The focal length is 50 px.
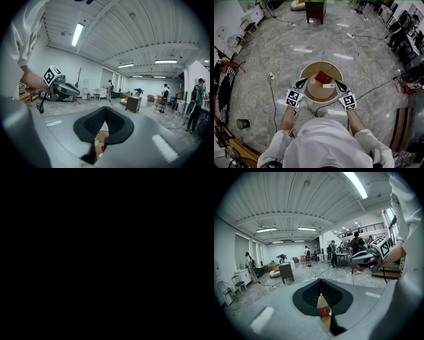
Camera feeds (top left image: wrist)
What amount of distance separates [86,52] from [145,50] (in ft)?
10.069

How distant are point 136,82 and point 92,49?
5.590 meters

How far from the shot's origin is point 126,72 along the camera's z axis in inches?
208.13

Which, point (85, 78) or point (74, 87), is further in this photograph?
point (85, 78)

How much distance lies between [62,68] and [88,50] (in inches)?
71.23

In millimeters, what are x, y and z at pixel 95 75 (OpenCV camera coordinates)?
(-787, -511, 3615)

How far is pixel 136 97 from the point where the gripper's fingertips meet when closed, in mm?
2313

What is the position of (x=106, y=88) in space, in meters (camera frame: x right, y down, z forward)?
(0.073, 0.438, 3.802)

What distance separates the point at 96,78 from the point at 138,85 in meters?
4.800

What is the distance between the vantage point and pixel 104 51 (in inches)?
98.13

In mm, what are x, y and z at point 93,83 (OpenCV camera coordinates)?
(-918, 76, 3553)

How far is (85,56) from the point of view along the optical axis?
2845mm

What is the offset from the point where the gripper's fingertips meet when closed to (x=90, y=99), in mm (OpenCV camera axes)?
(-1026, 1071, 3015)

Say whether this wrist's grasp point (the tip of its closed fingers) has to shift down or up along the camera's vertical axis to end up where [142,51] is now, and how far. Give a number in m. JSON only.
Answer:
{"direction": "up", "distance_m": 1.366}

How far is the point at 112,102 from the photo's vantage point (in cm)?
315.5

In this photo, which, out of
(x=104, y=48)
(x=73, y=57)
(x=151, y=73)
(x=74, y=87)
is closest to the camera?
(x=74, y=87)

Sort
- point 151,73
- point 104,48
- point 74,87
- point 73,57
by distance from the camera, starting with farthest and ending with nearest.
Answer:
point 151,73
point 73,57
point 104,48
point 74,87

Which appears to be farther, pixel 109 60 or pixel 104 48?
pixel 109 60

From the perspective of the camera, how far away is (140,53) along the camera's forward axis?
6.464 ft

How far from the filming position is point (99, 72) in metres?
3.845

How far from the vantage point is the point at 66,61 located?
2.344m

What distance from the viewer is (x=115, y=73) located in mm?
4989

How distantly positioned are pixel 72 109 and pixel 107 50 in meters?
3.168

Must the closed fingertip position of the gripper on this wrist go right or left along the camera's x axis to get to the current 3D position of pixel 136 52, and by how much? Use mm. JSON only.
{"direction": "right", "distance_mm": 1388}

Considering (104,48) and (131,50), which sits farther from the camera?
(104,48)

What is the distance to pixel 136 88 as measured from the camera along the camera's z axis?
17.285 ft

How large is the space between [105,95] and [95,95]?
2.645 feet
